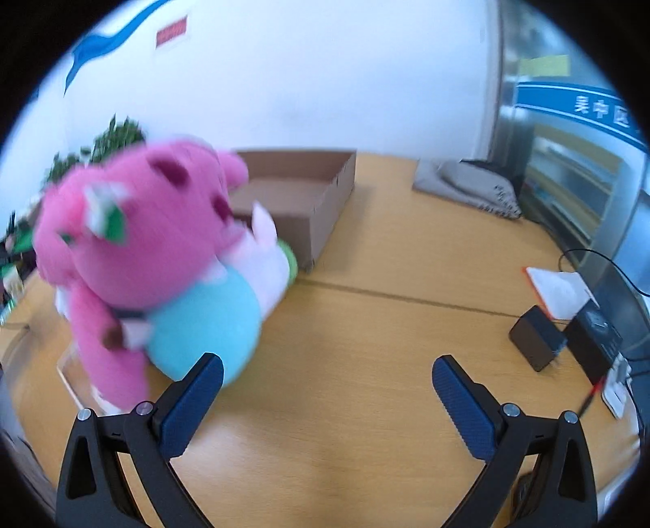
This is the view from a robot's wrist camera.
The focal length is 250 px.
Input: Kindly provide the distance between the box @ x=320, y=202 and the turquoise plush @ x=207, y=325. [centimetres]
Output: about 20.7 centimetres
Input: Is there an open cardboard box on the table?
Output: Yes, an open cardboard box is on the table.
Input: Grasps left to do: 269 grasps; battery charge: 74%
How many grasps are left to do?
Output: 269 grasps
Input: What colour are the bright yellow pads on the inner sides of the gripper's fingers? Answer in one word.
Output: Blue
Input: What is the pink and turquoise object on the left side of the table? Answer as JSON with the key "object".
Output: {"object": "plush toy"}
